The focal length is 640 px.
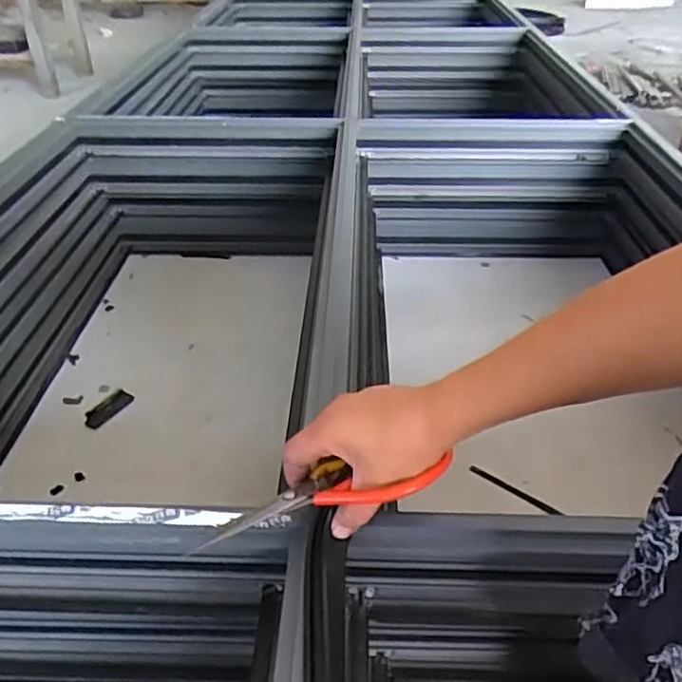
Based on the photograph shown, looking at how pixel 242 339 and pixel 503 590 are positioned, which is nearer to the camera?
pixel 503 590

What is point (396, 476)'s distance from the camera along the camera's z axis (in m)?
0.433

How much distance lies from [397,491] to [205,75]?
215.4cm

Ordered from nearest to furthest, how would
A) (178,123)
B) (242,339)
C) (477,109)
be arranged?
(242,339), (178,123), (477,109)

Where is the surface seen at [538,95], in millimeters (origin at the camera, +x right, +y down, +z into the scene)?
(733, -913, 2363)

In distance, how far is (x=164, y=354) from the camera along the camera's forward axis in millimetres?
1182

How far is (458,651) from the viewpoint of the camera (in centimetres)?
54.1

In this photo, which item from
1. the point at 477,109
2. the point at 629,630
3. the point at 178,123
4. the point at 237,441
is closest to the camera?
the point at 629,630

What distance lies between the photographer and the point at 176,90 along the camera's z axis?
2161 mm

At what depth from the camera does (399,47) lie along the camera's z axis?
216.6cm

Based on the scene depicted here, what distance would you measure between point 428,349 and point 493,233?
40.6 centimetres

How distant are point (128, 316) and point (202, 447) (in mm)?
438

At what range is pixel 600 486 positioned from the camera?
91.5cm

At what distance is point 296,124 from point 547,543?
1051 mm

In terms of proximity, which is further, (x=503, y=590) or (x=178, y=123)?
(x=178, y=123)

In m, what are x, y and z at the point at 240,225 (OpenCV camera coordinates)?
(-0.234, -0.269, 1.480)

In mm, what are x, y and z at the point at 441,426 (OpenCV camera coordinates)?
(66, 56, 417)

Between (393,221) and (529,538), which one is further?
(393,221)

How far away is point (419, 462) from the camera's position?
42.8 centimetres

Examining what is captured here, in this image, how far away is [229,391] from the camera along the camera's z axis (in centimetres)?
102.0

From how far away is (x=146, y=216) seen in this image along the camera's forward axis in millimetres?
1456

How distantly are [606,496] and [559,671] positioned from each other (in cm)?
43.8

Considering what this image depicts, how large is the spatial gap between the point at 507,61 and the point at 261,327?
1530mm
